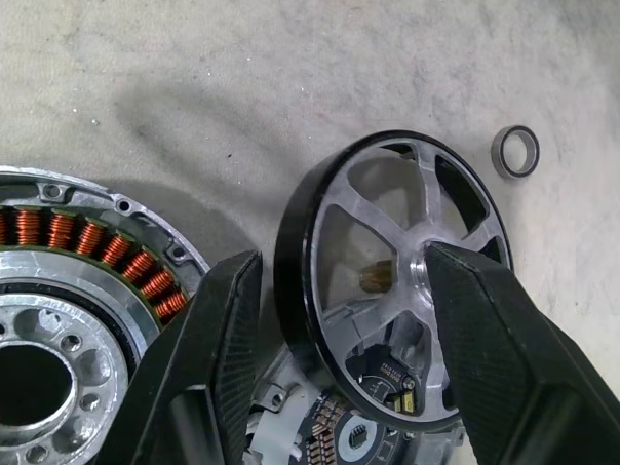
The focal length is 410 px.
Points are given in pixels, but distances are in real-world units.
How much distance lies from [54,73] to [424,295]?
0.12 m

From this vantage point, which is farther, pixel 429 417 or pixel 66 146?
pixel 429 417

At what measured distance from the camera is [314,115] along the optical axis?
5.18 inches

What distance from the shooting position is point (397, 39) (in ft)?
0.47

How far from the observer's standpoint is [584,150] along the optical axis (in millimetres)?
188

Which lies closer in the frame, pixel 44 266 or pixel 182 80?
pixel 44 266

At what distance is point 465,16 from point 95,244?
0.15 meters

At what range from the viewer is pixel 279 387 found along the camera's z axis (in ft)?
0.37

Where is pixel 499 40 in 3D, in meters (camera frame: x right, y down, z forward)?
(0.077, -0.078, 0.163)

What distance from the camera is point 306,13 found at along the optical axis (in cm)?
13.1

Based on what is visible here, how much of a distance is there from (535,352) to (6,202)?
11.0 centimetres

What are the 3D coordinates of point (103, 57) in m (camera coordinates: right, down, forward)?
(-0.057, -0.048, 0.110)

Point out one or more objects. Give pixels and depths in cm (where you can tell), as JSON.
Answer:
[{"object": "grey lid", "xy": [424, 234]}, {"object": "spoked rotor", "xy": [364, 224], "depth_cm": 12.2}]

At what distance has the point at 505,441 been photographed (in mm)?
64

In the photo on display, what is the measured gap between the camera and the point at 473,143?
0.16m

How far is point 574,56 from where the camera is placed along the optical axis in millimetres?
184

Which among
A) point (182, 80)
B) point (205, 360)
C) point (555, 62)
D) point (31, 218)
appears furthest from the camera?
point (555, 62)

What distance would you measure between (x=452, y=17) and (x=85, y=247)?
0.15 metres
